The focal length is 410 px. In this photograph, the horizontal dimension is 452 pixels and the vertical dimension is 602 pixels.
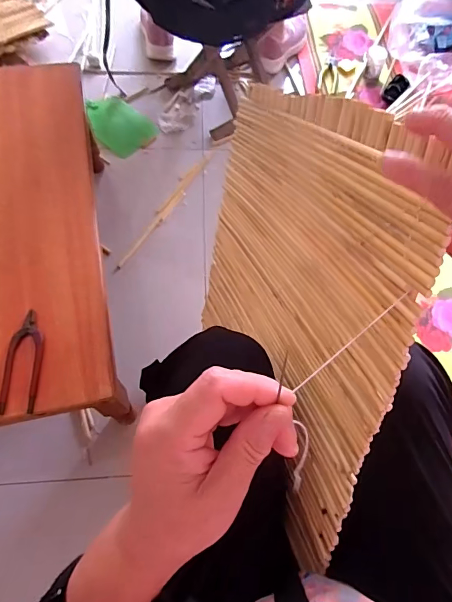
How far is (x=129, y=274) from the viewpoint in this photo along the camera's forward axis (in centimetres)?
95.8

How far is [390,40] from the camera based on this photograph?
49.44 inches

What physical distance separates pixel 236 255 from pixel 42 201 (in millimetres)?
342

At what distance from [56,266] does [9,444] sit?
345mm

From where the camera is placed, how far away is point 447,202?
23.3 centimetres

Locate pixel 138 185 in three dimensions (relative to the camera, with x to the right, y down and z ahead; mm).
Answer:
(-215, -278, 1178)

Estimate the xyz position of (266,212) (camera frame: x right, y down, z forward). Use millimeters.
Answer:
(62, -107, 571)

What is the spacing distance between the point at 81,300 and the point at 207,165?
57.5 centimetres

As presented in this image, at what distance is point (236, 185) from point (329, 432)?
44.7 centimetres

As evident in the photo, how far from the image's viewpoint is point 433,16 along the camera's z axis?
1250 mm

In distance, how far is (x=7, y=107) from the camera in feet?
2.862

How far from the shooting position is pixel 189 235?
40.32 inches

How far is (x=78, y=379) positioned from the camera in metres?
0.618

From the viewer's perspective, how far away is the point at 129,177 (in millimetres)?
1158

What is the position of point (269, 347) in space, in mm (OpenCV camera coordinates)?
(64, 72, 544)

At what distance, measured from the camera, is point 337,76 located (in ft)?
4.069
